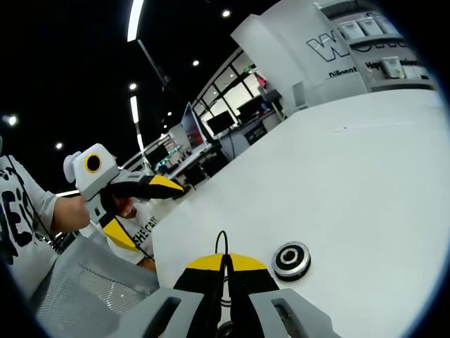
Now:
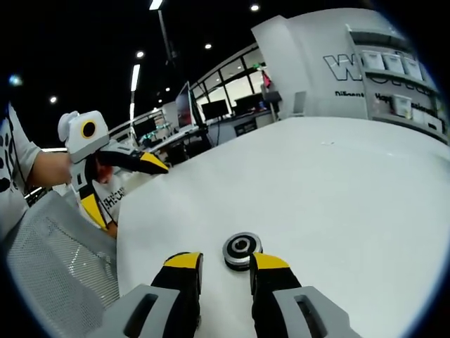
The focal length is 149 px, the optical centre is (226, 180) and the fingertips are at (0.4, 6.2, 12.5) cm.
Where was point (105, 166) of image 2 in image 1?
[123, 199]
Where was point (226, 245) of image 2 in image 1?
[274, 258]
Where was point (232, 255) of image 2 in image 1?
[282, 268]
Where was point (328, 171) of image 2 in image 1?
[348, 159]
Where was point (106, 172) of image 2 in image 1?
[125, 204]
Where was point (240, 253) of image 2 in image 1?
[290, 265]
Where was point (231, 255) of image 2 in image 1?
[281, 268]
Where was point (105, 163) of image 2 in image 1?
[120, 196]
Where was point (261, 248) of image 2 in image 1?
[309, 255]
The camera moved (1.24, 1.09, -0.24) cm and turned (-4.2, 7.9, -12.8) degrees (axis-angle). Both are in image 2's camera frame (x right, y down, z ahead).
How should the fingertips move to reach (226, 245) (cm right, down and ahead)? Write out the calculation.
In image 1: (274, 258)
Lens distortion: too large to triangulate
Depth by eye ≈ 15.0 cm
Right of the camera ≈ 0.0 cm
Down from the camera ≈ 7.0 cm
From the fingertips = (right, down, depth) - fingertips = (0.0, 7.0, 15.0) - (0.4, 6.2, 12.5) = (-0.4, 0.8, 2.5) cm
Would closing now pinch that exact spot? no
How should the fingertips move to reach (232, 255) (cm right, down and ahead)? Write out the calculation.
In image 1: (282, 268)
Lens distortion: too large to triangulate
Depth by eye ≈ 13.6 cm
Right of the camera ≈ 0.6 cm
Down from the camera ≈ 7.6 cm
From the fingertips = (right, down, depth) - fingertips = (0.6, 7.6, 13.6) - (0.4, 6.2, 12.5) = (0.2, 1.4, 1.1) cm
Would closing now pinch that exact spot? maybe
